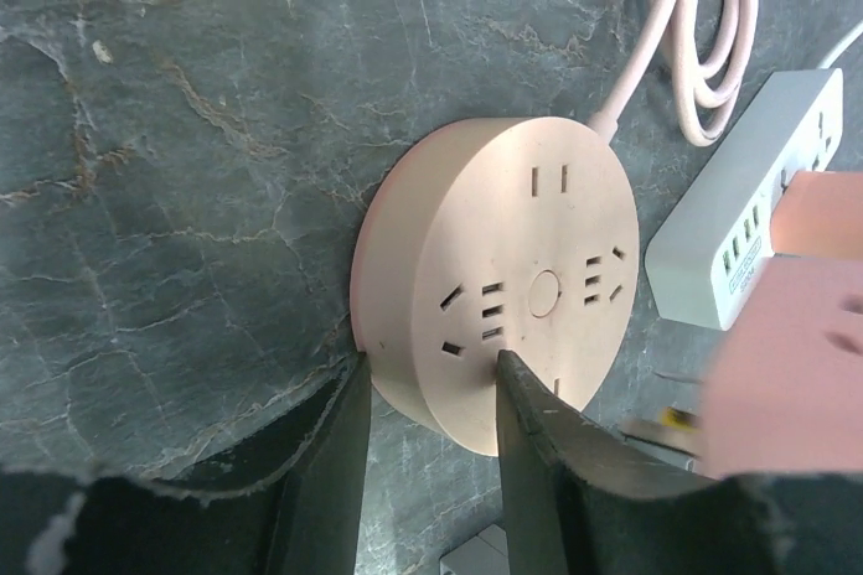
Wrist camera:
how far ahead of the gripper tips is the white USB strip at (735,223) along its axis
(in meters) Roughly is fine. 0.09
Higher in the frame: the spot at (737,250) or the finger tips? The spot at (737,250).
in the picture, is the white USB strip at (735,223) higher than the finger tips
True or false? True.
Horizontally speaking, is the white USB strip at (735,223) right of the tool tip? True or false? True.
